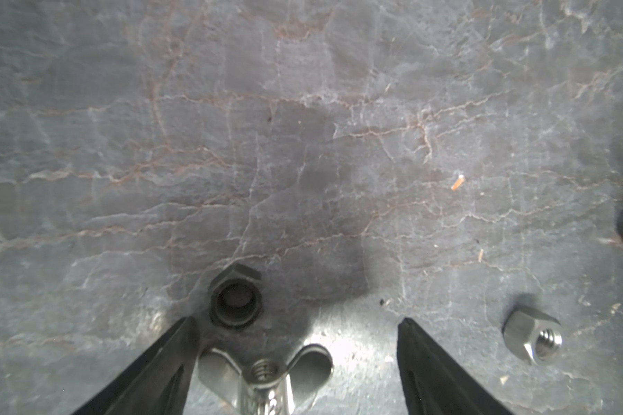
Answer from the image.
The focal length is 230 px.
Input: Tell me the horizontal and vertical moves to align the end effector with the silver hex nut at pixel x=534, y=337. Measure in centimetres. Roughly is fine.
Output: right by 12, then down by 2
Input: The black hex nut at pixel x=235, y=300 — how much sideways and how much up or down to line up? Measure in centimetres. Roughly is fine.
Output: left by 2, then up by 1
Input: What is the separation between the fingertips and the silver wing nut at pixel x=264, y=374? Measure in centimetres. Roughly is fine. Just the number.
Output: 2
